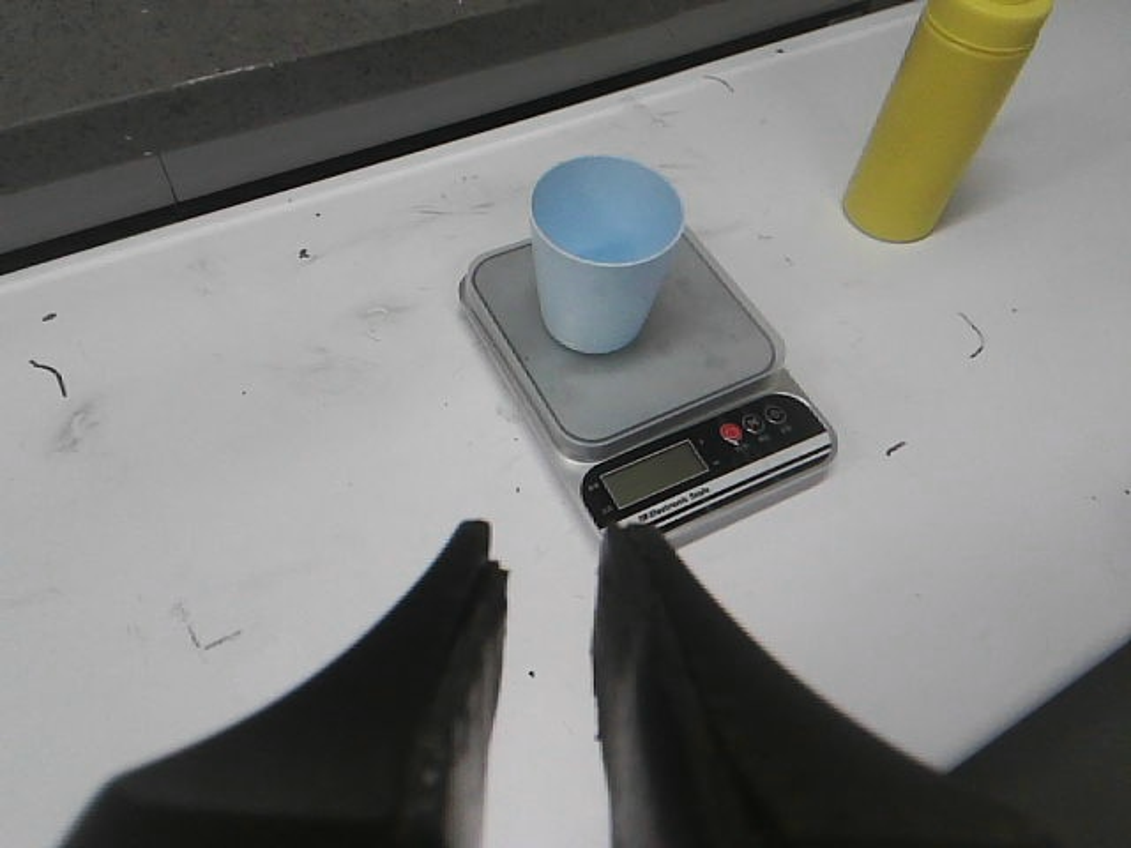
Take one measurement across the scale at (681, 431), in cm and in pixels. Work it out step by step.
Actual span ≈ 14.4 cm
Edges: (537, 432), (754, 308)
Span in pixels = √((754 − 537)² + (432 − 308)²) = 250 px
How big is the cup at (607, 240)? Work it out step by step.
Actual span ≈ 9.9 cm
Edges: (607, 156), (607, 352)
Span in pixels = 352 − 156 = 196 px
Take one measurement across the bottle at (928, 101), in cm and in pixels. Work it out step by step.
Actual span ≈ 6.1 cm
Edges: (893, 83), (986, 130)
Span in pixels = √((986 − 893)² + (130 − 83)²) = 104 px
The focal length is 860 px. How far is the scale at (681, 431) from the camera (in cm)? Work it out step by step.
Depth = focal length × actual span ÷ span in pixels = 860 × 14.4 ÷ 250 = 49.5 cm
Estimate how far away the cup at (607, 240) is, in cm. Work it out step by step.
Depth = focal length × actual span ÷ span in pixels = 860 × 9.9 ÷ 196 = 43.4 cm
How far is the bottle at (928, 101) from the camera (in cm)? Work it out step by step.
Depth = focal length × actual span ÷ span in pixels = 860 × 6.1 ÷ 104 = 50.4 cm
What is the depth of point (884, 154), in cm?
53.9
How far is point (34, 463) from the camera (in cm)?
44.7
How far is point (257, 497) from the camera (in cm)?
44.4
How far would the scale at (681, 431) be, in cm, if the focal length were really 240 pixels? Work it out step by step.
Depth = focal length × actual span ÷ span in pixels = 240 × 14.4 ÷ 250 = 13.8 cm
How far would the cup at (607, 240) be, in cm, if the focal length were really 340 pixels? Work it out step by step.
Depth = focal length × actual span ÷ span in pixels = 340 × 9.9 ÷ 196 = 17.2 cm
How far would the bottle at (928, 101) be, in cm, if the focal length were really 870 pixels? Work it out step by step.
Depth = focal length × actual span ÷ span in pixels = 870 × 6.1 ÷ 104 = 51.0 cm
